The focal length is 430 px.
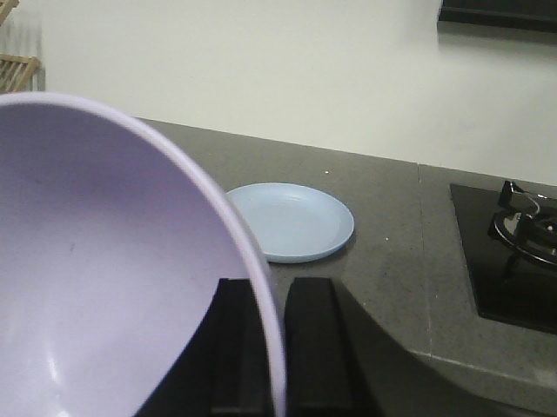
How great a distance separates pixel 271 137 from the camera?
41.59 inches

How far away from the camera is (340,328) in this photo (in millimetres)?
93

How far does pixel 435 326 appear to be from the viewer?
0.514 m

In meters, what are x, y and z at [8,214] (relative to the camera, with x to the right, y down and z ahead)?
(-0.094, 0.007, 0.151)

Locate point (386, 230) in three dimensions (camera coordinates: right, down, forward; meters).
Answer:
(0.176, 0.058, 0.705)

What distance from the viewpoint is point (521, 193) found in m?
0.742

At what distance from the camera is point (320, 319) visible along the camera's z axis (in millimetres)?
98

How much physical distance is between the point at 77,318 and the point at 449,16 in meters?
0.834

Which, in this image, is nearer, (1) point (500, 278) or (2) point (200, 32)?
(1) point (500, 278)

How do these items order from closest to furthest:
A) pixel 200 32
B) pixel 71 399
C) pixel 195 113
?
pixel 71 399
pixel 200 32
pixel 195 113

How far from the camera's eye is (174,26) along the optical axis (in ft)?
3.303

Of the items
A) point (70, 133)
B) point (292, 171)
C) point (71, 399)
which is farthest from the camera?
point (292, 171)

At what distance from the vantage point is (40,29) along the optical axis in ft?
3.613

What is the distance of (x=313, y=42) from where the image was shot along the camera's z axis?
0.940 meters

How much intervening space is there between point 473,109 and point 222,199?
931 mm

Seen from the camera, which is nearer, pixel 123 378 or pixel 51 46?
pixel 123 378

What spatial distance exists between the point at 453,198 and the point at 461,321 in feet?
1.150

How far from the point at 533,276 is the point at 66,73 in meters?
1.135

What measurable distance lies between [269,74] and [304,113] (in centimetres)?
12.0

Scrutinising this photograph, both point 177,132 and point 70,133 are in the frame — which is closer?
point 70,133

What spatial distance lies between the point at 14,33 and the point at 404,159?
1.041 metres

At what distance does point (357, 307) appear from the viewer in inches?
3.91

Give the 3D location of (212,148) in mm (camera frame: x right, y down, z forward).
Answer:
(-151, -108, 984)
